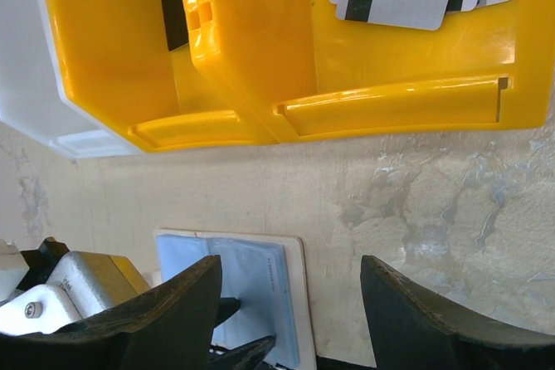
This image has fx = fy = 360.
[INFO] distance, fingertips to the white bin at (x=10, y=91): 28.3 centimetres
